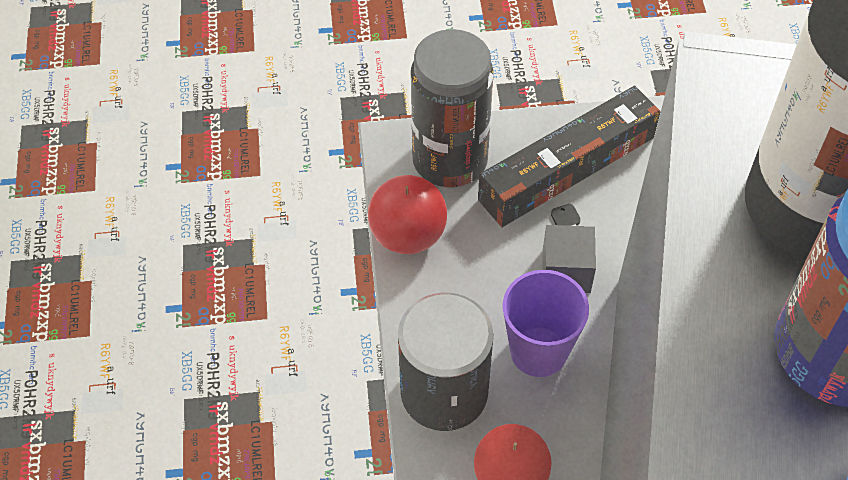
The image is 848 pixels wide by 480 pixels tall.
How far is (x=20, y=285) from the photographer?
2113mm

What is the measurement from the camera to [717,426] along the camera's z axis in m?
0.70

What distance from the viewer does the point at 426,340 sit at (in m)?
0.97

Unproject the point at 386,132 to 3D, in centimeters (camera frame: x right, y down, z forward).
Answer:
(-3.6, -10.4, 121.4)

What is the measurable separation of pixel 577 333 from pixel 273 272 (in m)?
1.18

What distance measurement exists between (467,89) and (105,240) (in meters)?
1.25

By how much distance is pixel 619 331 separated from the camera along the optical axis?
103.1cm

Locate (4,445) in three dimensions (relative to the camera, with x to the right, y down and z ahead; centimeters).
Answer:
(-65.3, 32.0, 195.8)

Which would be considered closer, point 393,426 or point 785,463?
point 785,463

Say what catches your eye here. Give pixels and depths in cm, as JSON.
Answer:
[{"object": "jar", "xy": [451, 107], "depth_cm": 107.1}, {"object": "cup", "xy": [543, 319], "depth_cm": 108.6}]

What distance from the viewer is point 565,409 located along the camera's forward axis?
1057 mm

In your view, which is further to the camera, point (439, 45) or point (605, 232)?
point (605, 232)

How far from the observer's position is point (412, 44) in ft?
7.85

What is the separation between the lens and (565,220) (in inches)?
45.44

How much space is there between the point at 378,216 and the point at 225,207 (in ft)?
3.74

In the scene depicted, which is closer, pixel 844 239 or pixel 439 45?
pixel 844 239

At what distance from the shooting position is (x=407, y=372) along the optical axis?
98.4cm

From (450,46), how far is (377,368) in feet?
3.37
